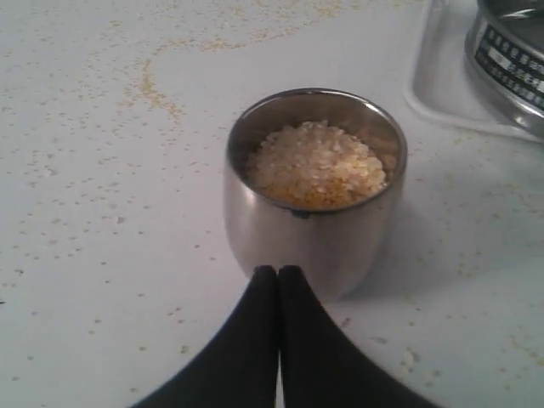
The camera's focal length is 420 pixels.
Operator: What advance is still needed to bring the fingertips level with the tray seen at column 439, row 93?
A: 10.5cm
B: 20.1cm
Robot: B
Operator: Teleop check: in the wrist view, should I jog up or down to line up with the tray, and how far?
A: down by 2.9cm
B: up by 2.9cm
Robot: B
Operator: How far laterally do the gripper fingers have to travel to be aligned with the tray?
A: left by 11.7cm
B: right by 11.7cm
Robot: B
